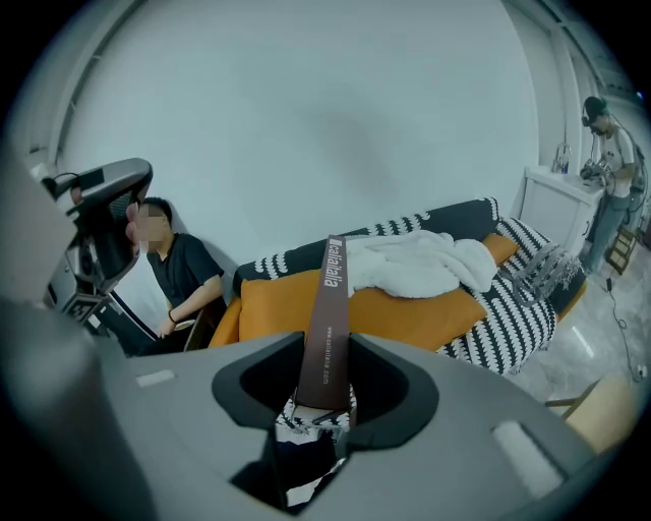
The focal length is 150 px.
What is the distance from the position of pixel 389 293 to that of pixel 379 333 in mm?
140

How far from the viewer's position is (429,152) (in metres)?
0.507

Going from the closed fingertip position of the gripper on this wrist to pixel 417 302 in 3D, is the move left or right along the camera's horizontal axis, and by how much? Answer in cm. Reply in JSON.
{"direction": "right", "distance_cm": 29.9}

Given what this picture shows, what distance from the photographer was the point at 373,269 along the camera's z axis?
0.572m

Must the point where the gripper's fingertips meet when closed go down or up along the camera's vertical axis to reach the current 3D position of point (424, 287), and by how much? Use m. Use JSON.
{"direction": "down", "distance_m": 0.042}

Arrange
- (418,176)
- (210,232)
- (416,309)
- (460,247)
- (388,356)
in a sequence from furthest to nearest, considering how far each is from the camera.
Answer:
(210,232), (418,176), (460,247), (416,309), (388,356)

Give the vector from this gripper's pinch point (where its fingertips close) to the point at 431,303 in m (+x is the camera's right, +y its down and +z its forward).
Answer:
(0.343, 0.094, 0.325)

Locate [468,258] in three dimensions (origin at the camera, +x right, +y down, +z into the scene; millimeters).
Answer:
(527, 3, 457)

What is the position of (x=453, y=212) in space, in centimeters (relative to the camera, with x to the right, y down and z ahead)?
(60.7, -22.2, 60.6)

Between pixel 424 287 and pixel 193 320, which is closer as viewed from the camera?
pixel 424 287

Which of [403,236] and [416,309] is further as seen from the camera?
[403,236]

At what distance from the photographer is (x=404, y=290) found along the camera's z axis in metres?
0.458

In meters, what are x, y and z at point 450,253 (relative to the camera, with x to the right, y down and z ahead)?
(0.438, -0.015, 0.465)

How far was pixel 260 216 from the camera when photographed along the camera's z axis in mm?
666

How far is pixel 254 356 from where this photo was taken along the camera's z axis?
0.066 metres

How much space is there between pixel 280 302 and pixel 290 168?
0.534 m

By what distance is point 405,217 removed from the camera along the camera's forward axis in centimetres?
65.4

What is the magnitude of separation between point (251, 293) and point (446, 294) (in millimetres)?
759

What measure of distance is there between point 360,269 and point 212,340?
29.23 inches

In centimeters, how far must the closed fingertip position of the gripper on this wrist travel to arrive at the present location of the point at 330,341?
1.2

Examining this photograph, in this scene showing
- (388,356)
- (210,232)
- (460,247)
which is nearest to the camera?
(388,356)

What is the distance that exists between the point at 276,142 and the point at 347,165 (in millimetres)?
293

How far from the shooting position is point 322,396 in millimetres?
77

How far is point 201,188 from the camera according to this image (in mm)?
572

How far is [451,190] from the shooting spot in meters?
0.591

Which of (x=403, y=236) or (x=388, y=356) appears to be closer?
(x=388, y=356)

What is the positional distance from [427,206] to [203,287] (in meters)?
1.106
